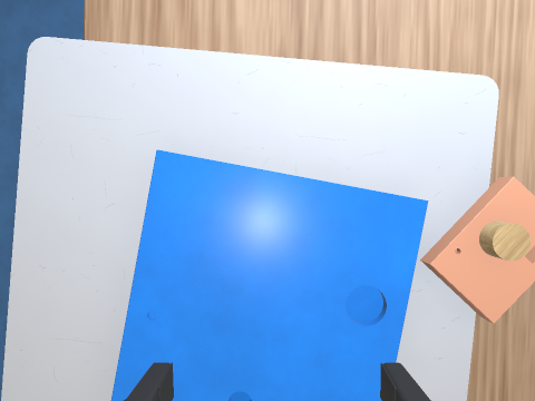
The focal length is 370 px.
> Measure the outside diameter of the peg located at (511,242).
2.7 centimeters
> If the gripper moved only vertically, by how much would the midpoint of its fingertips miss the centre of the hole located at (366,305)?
7.2 centimeters
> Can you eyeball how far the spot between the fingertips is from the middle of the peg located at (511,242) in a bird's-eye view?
17.8 centimeters
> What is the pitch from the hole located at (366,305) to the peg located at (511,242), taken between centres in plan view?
11.1 centimeters
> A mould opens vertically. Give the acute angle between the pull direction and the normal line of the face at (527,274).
0 deg
